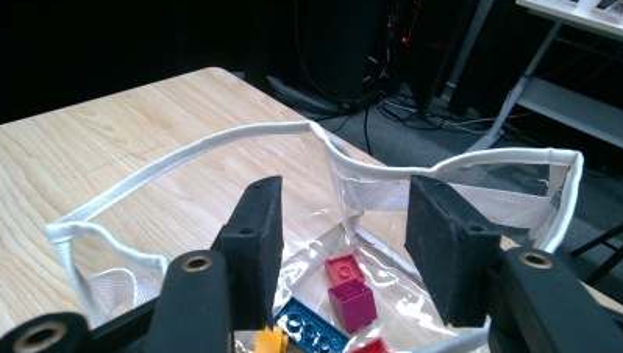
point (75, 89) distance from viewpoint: 1218 mm.
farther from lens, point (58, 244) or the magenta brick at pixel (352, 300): The magenta brick at pixel (352, 300).
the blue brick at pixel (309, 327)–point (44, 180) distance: 343 mm.
